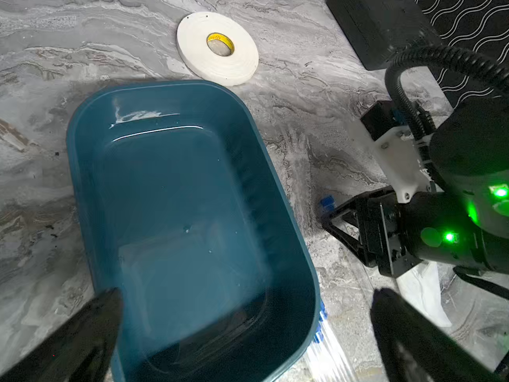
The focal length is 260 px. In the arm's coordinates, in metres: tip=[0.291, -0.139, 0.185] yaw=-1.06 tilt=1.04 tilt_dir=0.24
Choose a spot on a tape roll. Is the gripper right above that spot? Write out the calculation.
Tape roll: pixel (204, 26)
Going straight down, the gripper lands at: (168, 311)
Gap right in the image ≈ -0.001 m
Gap up in the image ≈ 0.340 m
Image right, in the arm's axes = (cos(yaw), sin(yaw)) = (cos(-1.06), sin(-1.06)) = (0.489, -0.872)
Image up, in the arm's axes = (-sin(yaw), cos(yaw)) = (0.872, 0.489)
Move = gap right × image right + gap up × image up = -0.001 × (0.489, -0.872) + 0.340 × (0.872, 0.489) = (0.296, 0.167) m
Goal = tip + move = (0.291, -0.139) + (0.296, 0.167) = (0.587, 0.028) m
Length of the move = √(0.296² + 0.167²) = 0.340 m
Lined up (within 0.02 m)? 0.340 ≥ 0.02, so no
